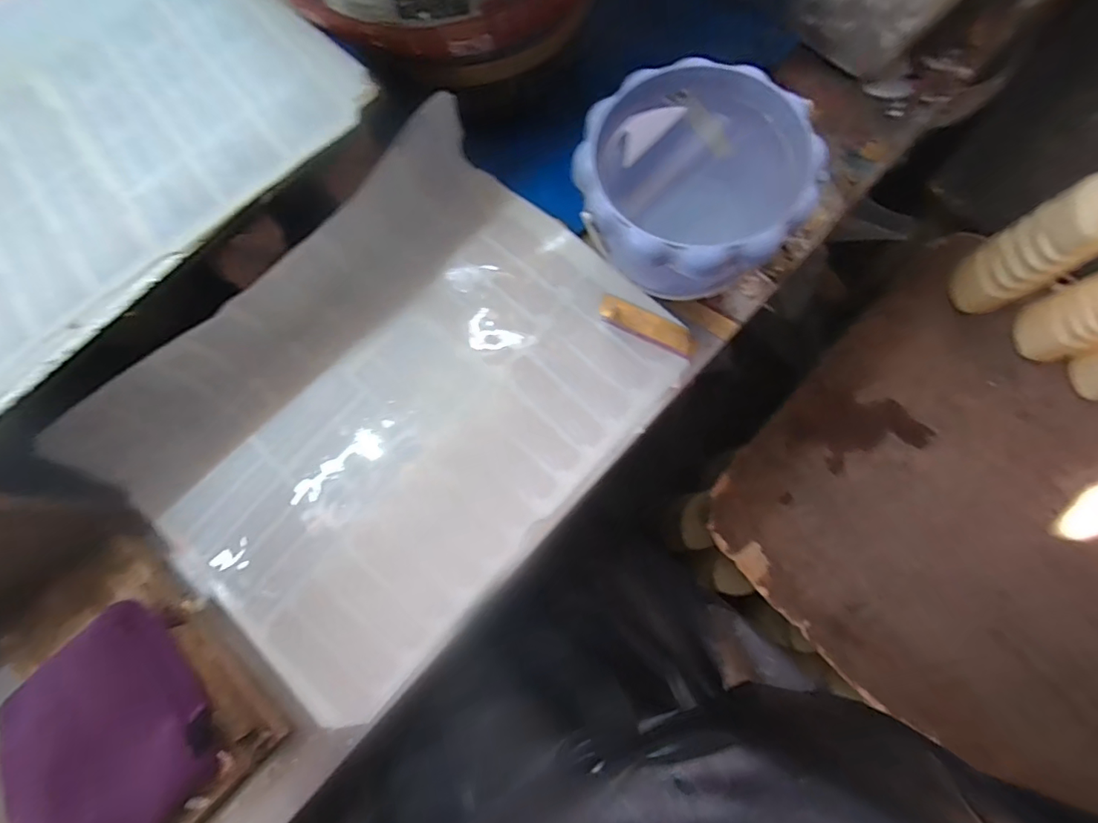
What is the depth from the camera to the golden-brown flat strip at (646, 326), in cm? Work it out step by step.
Edges: (599, 303), (693, 345)
Physical span across the line of sight ≈ 8.4 cm
Span in pixels = √((693 - 599)² + (345 - 303)²) = 103 px
Focal length ≈ 500 px
Depth = focal length × physical span / span in pixels = 500 × 8.4 / 103 = 40.8 cm
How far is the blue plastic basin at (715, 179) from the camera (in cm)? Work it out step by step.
Edges: (571, 175), (829, 175)
Physical span across the line of sight ≈ 19.2 cm
Span in pixels = 829 - 571 = 258 px
Depth = focal length × physical span / span in pixels = 500 × 19.2 / 258 = 37.2 cm
